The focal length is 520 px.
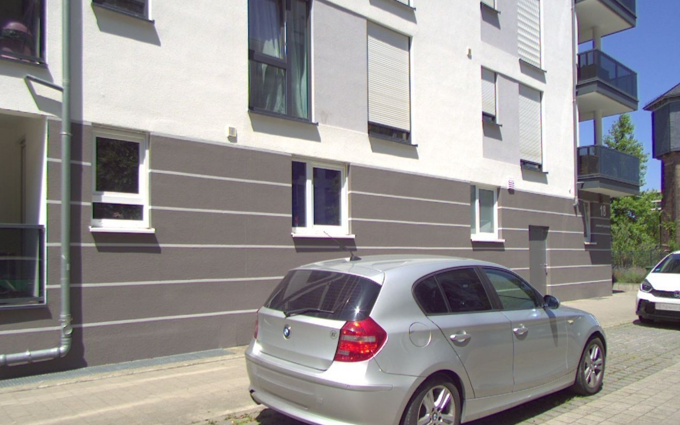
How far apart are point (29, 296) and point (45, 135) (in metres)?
1.92

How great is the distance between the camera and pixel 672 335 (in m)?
9.06

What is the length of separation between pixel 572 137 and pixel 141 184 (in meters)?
13.5

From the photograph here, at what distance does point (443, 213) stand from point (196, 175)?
598 cm

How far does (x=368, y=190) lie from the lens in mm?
10107

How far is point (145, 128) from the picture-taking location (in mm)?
7198

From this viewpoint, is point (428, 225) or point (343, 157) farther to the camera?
point (428, 225)

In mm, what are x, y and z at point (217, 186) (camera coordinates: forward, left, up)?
(7870, 1856, 369)

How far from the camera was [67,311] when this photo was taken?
20.3 ft

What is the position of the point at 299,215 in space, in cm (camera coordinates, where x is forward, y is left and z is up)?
(930, 73, -5)

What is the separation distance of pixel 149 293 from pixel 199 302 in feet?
2.58

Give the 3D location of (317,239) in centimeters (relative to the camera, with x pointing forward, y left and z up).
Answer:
(914, 39, -45)

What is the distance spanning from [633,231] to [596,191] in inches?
507

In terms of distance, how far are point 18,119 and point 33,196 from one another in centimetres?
130

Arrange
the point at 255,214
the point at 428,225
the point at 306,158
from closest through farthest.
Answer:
the point at 255,214, the point at 306,158, the point at 428,225

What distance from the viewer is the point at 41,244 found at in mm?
6223

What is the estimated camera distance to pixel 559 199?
15.6 m

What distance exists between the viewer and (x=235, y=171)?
26.6 ft

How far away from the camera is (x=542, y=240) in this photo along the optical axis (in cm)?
1497

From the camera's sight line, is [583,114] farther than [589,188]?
Yes

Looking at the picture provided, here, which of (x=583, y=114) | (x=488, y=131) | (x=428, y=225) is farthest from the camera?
(x=583, y=114)

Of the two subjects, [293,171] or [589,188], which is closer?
[293,171]

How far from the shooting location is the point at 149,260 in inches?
278
